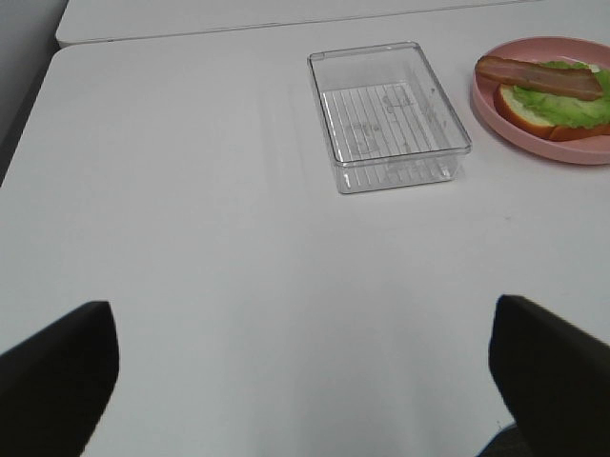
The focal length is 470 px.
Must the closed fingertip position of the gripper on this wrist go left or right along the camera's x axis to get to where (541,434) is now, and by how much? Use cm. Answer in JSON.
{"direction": "right", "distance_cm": 5.1}

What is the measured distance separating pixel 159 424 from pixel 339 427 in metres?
0.128

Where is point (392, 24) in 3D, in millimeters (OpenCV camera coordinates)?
(128, -264, 681)

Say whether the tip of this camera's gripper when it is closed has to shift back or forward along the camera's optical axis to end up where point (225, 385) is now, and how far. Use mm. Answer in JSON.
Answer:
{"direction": "forward", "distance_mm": 234}

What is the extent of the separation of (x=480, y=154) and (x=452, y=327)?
21.0 centimetres

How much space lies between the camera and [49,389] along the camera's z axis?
91mm

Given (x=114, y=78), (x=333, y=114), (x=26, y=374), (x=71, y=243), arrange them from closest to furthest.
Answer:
1. (x=26, y=374)
2. (x=71, y=243)
3. (x=333, y=114)
4. (x=114, y=78)

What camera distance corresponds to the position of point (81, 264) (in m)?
0.430

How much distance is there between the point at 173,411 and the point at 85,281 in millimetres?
149

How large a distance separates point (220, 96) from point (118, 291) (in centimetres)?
28.0

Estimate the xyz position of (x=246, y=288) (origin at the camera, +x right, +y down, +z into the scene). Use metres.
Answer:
(-0.049, 0.071, 0.408)

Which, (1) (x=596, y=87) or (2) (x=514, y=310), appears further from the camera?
(1) (x=596, y=87)

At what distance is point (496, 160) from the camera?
499 millimetres

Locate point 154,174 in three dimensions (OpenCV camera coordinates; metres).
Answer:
(-0.158, -0.035, 0.501)

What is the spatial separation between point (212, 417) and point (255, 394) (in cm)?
3.4

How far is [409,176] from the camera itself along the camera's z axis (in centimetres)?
47.2

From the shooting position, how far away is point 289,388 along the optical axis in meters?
0.352

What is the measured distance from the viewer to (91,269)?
1.395 ft

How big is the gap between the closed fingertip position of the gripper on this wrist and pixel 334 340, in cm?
26.6

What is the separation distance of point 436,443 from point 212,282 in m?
0.215

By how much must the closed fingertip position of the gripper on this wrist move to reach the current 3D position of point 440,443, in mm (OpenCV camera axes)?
(94, 130, 204)

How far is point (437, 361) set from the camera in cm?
36.2

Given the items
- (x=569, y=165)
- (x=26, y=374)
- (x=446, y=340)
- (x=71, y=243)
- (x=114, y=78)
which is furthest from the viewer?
(x=114, y=78)

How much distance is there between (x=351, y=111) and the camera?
559 millimetres

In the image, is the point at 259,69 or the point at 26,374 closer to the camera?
the point at 26,374

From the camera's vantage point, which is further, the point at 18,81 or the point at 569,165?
the point at 18,81

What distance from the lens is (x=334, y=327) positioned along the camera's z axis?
0.382 meters
